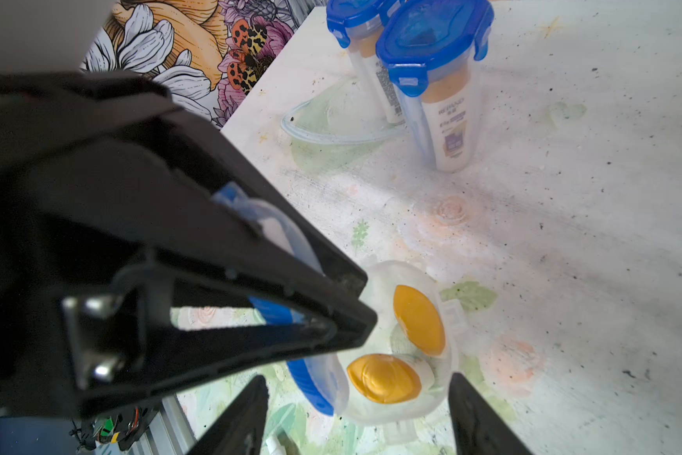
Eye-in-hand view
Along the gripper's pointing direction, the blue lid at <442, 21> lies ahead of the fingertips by 190 millimeters.
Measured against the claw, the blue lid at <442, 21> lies right.
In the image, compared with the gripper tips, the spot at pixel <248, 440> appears lower.
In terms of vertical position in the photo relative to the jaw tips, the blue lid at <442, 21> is further up.
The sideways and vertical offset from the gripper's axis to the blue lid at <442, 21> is 65 millimeters right and 135 millimeters up.
